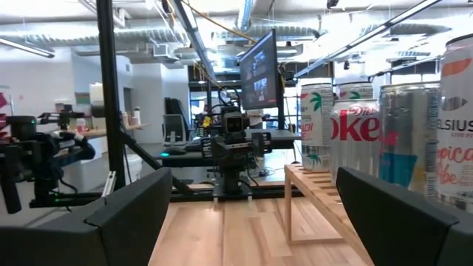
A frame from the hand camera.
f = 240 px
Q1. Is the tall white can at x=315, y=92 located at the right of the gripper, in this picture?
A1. yes

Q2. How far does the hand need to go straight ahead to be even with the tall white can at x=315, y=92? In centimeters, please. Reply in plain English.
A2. Along where the gripper points, the separation between its tips and the tall white can at x=315, y=92 is 31.7 cm.

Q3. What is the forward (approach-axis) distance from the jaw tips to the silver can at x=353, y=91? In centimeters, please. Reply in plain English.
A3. Measured along the approach axis, the fingertips are short of the silver can at x=353, y=91 by 32.3 cm.

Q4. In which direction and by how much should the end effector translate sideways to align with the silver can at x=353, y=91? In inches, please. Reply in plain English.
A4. The lateral offset of the silver can at x=353, y=91 from the gripper fingertips is 7.8 in to the right.

